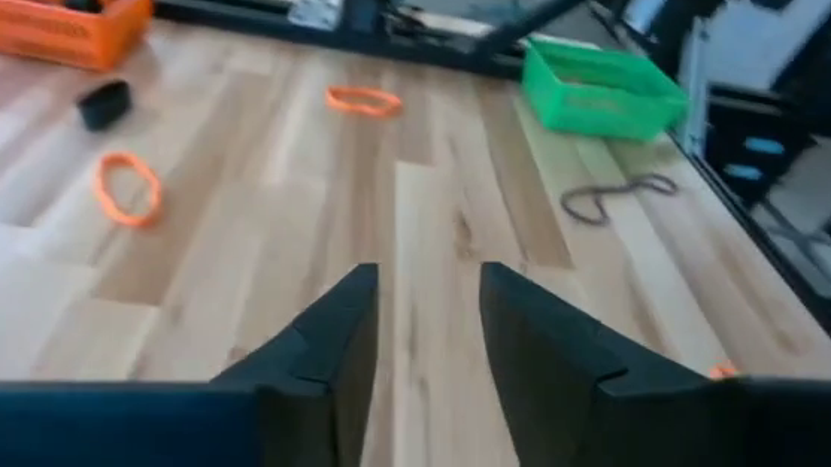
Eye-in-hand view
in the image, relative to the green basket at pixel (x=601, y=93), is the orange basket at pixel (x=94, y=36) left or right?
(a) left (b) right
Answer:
(a) left
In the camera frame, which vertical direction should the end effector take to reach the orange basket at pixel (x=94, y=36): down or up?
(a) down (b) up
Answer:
(b) up
